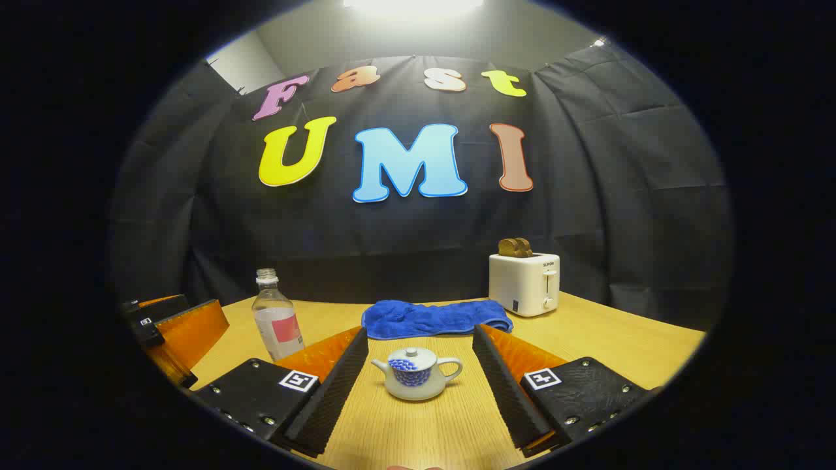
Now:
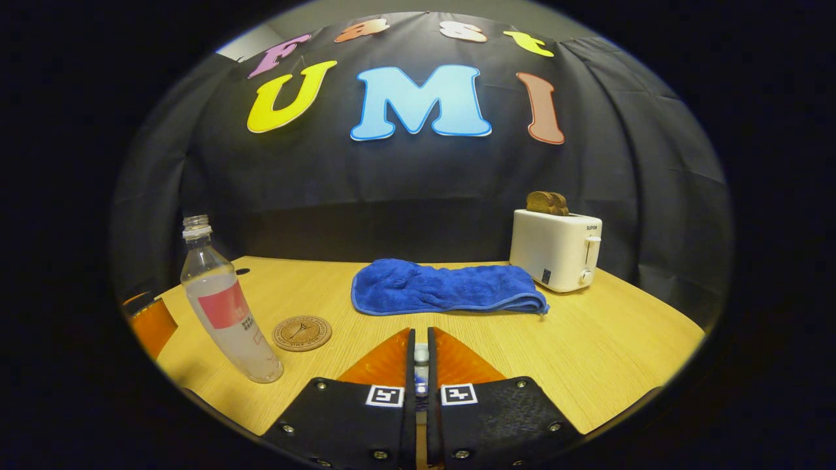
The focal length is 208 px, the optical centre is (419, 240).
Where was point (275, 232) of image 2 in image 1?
[288, 275]
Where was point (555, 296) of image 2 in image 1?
[524, 320]
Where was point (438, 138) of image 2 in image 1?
[424, 199]
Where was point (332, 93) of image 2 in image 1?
[334, 151]
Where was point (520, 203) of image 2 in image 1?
[494, 248]
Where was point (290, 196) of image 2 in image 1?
[302, 246]
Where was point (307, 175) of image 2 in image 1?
[317, 229]
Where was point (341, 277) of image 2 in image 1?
[351, 314]
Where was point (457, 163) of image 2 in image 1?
[440, 219]
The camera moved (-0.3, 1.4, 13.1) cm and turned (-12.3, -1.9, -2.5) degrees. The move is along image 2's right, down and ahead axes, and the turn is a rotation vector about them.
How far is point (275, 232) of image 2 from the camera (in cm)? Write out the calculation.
In image 1: (288, 275)
Lens distortion: too large to triangulate
Depth ≈ 56.8 cm
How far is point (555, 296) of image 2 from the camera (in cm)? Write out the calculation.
In image 1: (524, 320)
Lens distortion: too large to triangulate
Depth ≈ 33.6 cm
